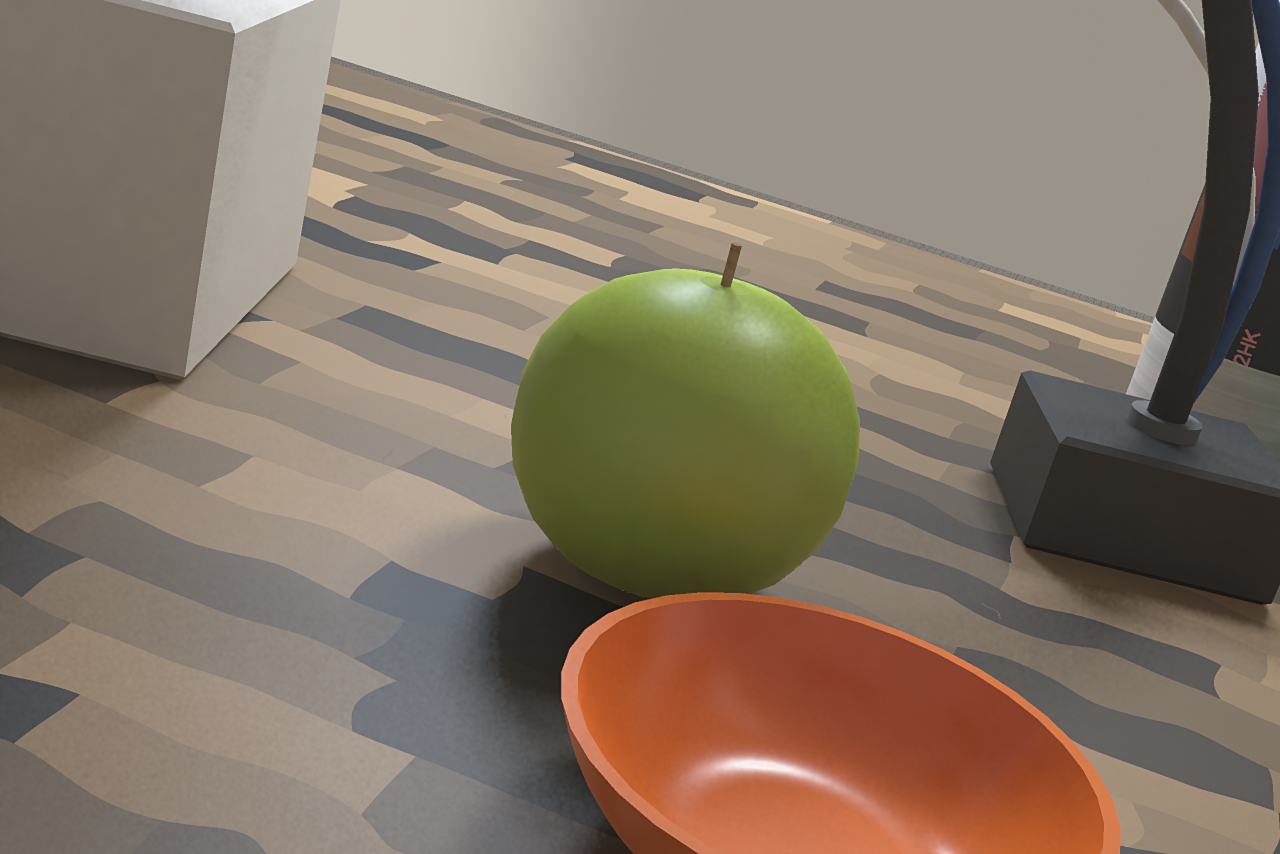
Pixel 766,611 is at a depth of thirty-three centimetres.
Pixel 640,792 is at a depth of thirty centimetres.
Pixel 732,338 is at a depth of thirty-five centimetres.
